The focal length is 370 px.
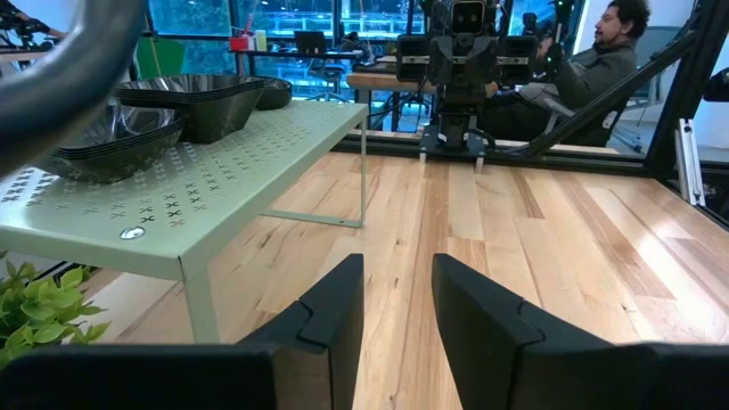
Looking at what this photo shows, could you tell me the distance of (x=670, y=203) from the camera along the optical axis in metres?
0.56

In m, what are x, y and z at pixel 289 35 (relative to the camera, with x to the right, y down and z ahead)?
(-0.945, -2.119, 4.503)

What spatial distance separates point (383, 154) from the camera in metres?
0.74

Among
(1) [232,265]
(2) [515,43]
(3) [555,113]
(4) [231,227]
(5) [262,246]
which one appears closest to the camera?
(4) [231,227]

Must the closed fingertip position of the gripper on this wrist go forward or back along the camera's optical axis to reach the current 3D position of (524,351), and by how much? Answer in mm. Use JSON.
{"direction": "back", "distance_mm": 52}

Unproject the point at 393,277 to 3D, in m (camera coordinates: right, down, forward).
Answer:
(0.027, 0.071, 0.380)

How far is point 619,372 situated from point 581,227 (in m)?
0.52

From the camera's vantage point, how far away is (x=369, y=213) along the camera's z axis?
0.51 meters

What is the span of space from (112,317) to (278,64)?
4.81m

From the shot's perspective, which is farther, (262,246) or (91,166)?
(262,246)

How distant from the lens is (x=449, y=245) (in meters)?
0.44

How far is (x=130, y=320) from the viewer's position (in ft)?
1.03

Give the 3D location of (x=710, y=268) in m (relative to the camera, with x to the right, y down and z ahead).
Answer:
(0.382, 0.066, 0.406)

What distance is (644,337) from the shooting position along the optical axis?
31.0 cm

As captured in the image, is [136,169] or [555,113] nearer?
[136,169]

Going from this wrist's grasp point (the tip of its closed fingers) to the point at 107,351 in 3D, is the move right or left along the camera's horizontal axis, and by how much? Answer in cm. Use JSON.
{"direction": "left", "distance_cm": 3.5}

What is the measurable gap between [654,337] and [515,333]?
0.34 metres

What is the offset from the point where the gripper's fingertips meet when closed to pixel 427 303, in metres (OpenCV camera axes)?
(0.047, 0.070, 0.235)

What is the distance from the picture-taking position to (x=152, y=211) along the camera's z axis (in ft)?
0.56

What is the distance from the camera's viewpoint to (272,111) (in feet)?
1.23

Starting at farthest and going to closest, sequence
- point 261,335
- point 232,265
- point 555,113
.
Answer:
point 555,113, point 232,265, point 261,335

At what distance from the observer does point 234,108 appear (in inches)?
11.05

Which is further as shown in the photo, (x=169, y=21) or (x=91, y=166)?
(x=169, y=21)

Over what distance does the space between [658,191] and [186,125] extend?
2.296 feet

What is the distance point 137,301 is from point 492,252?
0.37 meters

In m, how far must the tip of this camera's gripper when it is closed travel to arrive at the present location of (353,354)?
0.03

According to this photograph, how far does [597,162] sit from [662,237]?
0.829 feet
